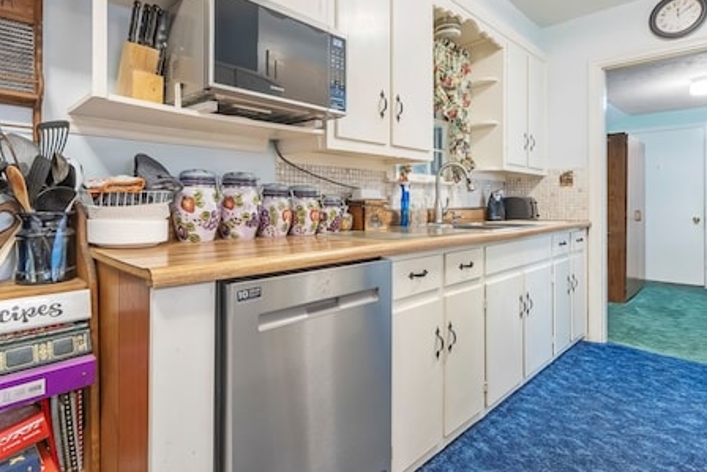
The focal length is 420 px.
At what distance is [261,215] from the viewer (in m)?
1.57

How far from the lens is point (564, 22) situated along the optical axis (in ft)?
11.2

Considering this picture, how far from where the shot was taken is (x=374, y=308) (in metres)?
1.32

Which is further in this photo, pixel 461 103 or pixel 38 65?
pixel 461 103

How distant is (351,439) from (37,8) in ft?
5.11

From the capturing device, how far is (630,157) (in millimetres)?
4653

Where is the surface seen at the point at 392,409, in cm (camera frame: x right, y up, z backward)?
(12, -57, -147)

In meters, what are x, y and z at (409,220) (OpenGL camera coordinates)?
(0.31, 0.10, -2.49)

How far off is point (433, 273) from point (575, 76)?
2.62m

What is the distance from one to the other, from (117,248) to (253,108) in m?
0.61

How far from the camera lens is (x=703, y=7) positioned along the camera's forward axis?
286 cm

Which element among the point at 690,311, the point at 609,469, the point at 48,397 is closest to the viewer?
the point at 48,397

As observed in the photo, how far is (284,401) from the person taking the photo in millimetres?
1069

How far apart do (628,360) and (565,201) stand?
1176 mm

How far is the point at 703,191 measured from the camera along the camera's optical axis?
18.1 ft

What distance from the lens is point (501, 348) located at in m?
2.13

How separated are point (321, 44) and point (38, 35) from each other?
2.90ft

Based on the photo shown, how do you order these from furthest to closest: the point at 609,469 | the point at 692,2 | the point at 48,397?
the point at 692,2, the point at 609,469, the point at 48,397

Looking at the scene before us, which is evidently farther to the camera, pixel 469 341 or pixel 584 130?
pixel 584 130

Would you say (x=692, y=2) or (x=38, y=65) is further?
(x=692, y=2)

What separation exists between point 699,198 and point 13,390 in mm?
6814

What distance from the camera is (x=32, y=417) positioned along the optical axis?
101 cm

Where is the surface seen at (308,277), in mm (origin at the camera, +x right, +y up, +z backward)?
(-123, -103, -1095)
